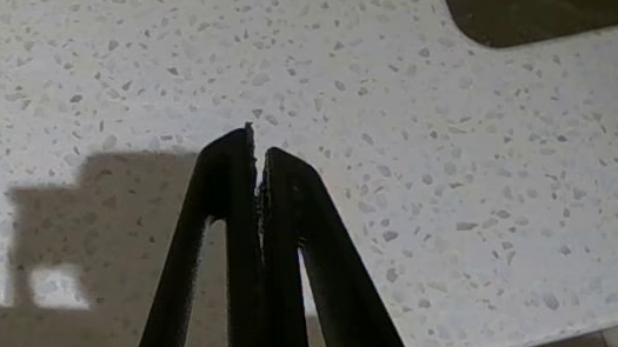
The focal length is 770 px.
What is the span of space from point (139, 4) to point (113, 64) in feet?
0.085

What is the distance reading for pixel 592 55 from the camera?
29.4 cm

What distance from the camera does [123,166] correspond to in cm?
25.1

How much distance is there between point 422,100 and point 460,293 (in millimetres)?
68

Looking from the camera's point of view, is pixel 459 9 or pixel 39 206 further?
pixel 459 9

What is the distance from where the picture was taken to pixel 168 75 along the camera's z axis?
26.5 centimetres

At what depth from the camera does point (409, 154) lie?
27.0cm

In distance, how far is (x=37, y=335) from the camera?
228 millimetres

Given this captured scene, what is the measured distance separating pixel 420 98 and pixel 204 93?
2.97 inches

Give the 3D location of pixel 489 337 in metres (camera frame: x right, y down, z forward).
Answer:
(0.056, 0.052, 0.253)

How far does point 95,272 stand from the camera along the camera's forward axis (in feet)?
0.780

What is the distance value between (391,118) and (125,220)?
0.321 ft

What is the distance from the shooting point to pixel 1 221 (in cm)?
23.8

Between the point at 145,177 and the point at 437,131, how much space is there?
0.101 metres

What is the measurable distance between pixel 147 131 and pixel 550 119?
0.456 ft

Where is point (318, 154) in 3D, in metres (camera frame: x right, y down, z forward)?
(0.002, -0.006, 0.265)

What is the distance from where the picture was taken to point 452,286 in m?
0.257

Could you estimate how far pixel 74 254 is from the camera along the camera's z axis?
0.239 m

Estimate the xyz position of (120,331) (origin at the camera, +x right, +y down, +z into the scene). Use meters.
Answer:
(-0.059, 0.050, 0.234)
